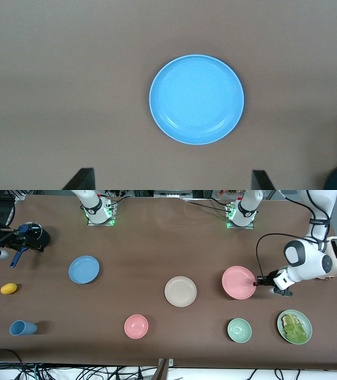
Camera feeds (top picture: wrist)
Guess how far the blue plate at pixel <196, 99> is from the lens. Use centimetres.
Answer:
58
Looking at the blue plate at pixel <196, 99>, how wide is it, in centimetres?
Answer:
20
